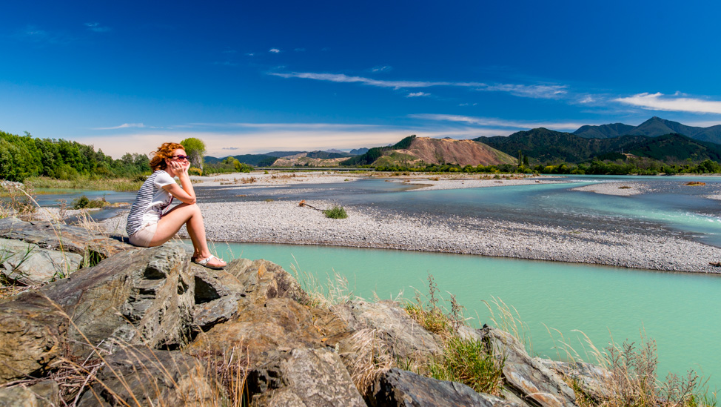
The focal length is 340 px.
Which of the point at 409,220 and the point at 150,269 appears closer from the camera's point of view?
the point at 150,269

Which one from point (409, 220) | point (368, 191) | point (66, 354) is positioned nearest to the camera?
point (66, 354)

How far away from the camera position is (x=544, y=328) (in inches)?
292

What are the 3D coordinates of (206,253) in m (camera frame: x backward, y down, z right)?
(-4.85, 0.73, -2.23)

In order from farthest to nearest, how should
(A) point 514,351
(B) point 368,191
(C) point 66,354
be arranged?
(B) point 368,191 > (A) point 514,351 > (C) point 66,354

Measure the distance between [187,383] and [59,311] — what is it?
3.91 ft

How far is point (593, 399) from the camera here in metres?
4.22

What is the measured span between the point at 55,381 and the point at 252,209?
22945mm

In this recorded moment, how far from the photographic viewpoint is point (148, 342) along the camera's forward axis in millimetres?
2899

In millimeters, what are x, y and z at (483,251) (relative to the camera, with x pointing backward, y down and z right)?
(-13346, 1904, 4828)

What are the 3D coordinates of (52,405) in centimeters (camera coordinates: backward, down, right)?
(-196, 118, -180)

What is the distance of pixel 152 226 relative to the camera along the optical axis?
464 cm

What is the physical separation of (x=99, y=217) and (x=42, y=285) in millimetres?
21463

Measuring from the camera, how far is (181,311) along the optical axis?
3423 millimetres

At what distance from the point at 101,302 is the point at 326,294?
5.31 metres

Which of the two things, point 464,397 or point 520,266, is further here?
point 520,266

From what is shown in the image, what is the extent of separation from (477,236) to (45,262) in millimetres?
14594

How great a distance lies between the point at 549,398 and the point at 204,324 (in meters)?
3.94

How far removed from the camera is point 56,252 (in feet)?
14.6

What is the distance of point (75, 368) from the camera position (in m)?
2.30

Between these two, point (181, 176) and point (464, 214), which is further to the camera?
point (464, 214)

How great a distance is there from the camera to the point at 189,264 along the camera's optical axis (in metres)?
3.91

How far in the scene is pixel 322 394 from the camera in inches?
96.8
